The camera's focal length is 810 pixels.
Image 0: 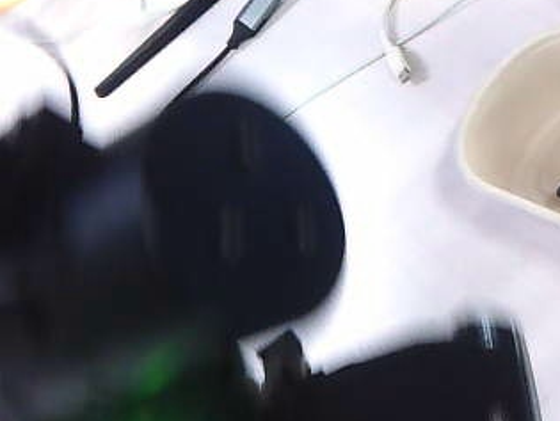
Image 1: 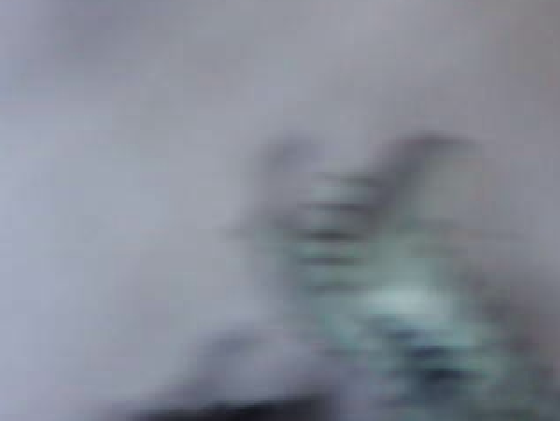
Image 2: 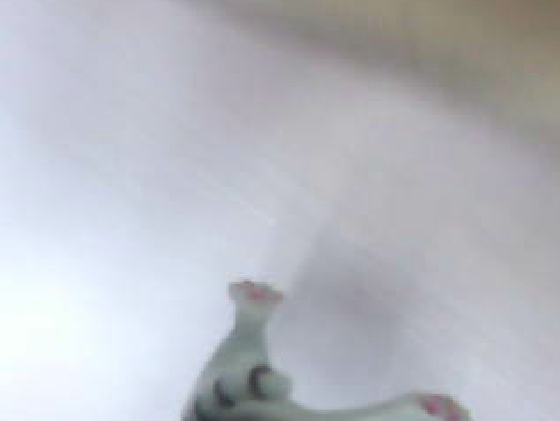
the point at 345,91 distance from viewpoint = 13 centimetres
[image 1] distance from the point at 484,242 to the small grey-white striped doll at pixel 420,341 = 2 centimetres
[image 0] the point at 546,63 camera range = 42 centimetres
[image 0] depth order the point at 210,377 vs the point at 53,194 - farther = The point at 210,377
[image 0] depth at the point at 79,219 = 17 centimetres
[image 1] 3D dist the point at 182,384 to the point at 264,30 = 6 centimetres
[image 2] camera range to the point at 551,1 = 11 centimetres
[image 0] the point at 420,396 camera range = 22 centimetres
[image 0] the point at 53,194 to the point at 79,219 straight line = 1 centimetre
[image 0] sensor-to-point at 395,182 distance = 49 centimetres
